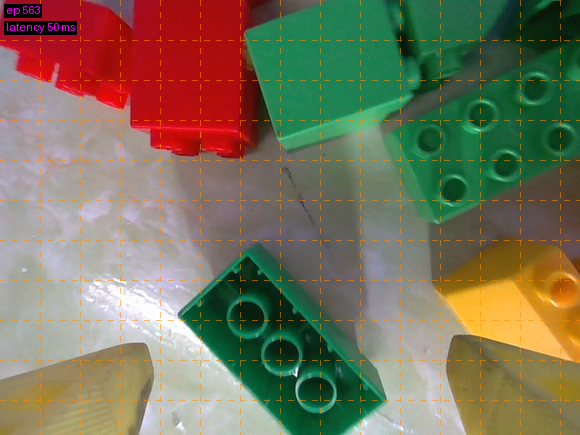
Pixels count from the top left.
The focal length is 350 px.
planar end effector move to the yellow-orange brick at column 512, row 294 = Right 6.1 cm, up 1.1 cm.
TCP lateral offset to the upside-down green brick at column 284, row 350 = Left 0.5 cm.
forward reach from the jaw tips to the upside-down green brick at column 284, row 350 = 1.7 cm.
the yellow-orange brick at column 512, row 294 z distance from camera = 9.9 cm.
